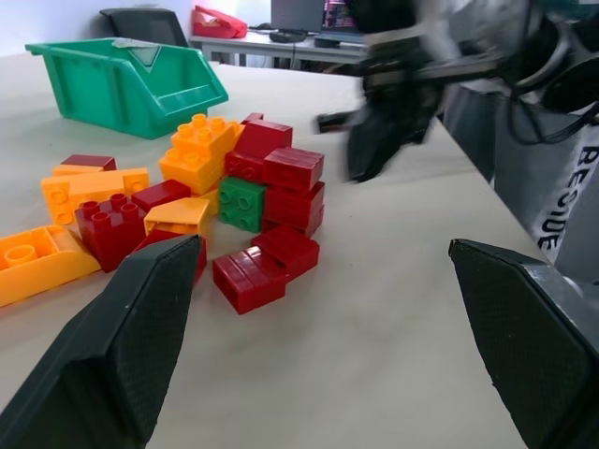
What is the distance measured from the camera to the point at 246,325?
0.573 feet

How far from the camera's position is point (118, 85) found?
36.0 centimetres

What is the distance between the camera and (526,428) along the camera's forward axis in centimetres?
6.9

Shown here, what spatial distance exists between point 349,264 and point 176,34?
1.145 meters

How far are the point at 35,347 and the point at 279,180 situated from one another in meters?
0.142

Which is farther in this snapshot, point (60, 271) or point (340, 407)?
point (60, 271)

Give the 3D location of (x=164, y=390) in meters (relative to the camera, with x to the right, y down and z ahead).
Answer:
(-0.028, 0.034, 0.075)

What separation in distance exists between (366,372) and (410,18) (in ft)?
0.636

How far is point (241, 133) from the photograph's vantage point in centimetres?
23.9

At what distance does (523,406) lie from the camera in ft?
0.229

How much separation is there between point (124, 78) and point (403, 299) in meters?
0.331

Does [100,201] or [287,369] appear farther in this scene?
[100,201]

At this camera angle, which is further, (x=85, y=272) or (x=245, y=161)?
(x=245, y=161)

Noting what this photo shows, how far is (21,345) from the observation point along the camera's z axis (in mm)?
155

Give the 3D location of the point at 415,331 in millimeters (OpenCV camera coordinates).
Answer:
(56, 51, 179)

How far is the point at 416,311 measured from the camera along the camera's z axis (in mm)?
191

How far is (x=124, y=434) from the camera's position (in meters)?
0.063

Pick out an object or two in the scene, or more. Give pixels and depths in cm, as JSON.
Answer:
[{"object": "chair", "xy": [151, 22], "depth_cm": 100.0}, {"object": "green block", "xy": [241, 202], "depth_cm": 23.3}]
